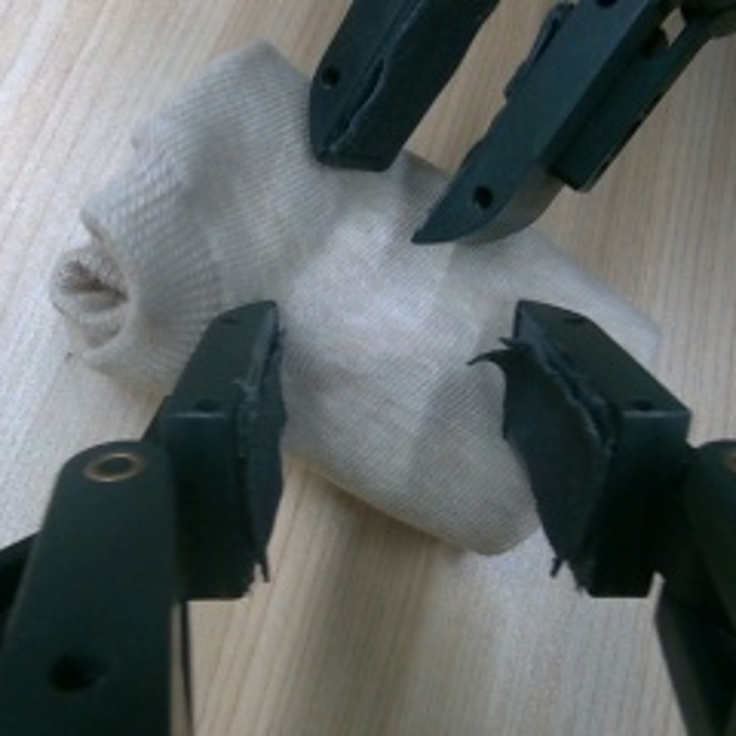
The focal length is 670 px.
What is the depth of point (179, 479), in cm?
7.3
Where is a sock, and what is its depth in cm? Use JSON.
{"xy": [222, 200], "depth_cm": 10.2}
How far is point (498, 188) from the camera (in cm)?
9.8
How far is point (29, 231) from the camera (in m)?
0.13
